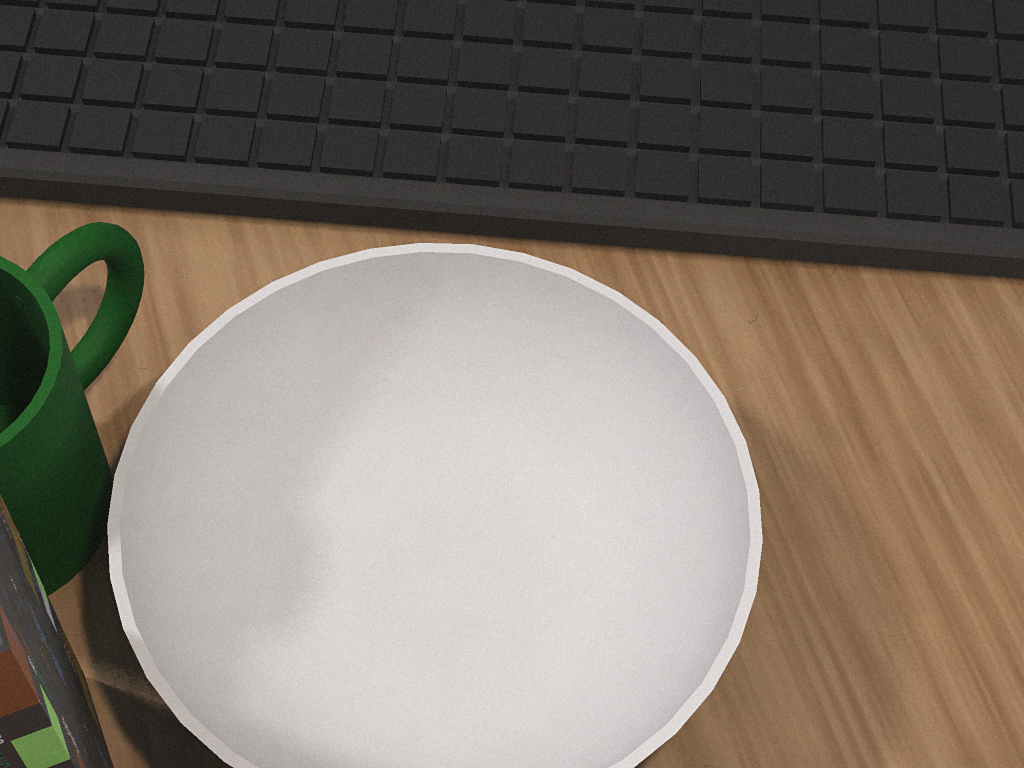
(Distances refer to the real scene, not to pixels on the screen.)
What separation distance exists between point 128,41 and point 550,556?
0.706 ft

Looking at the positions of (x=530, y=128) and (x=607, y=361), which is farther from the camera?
(x=530, y=128)

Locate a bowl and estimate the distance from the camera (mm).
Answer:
(434, 520), 481 mm

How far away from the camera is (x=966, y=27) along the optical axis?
56.5cm

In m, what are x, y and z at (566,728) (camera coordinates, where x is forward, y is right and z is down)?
(0.443, 0.014, 0.087)

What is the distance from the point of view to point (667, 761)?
1.482ft

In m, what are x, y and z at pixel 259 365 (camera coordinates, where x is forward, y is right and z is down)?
(0.476, -0.069, -0.005)

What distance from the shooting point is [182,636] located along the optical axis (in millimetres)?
438

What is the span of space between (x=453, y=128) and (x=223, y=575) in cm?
16.0

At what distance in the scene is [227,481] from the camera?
0.470 meters

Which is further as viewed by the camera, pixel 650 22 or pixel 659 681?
pixel 650 22

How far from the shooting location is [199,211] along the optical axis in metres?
0.535

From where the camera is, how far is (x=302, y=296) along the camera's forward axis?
0.473 meters

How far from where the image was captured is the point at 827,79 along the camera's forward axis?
21.70 inches

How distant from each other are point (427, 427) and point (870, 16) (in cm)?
20.7

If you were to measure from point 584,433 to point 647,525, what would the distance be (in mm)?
33

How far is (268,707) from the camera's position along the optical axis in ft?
1.446

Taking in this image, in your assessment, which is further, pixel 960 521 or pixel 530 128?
pixel 530 128
